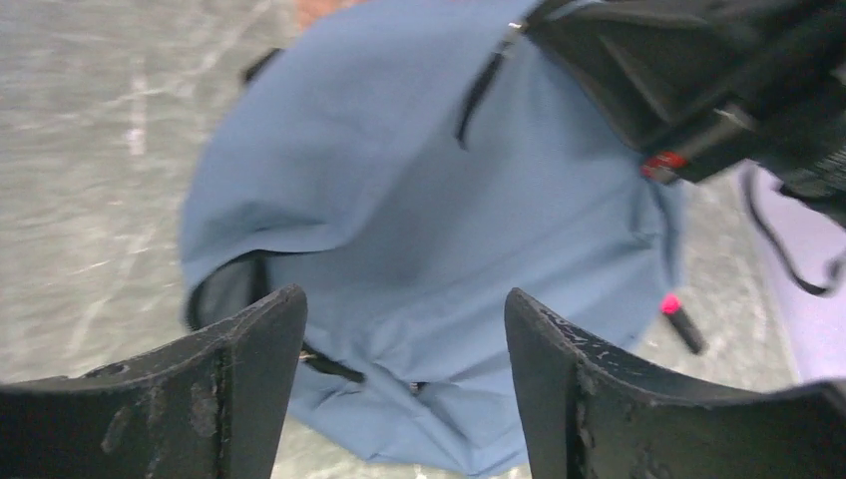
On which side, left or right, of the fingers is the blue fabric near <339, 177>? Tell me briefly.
The lateral correction needed for the blue fabric near <339, 177> is to the left.

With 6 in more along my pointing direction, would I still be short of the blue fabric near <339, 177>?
no

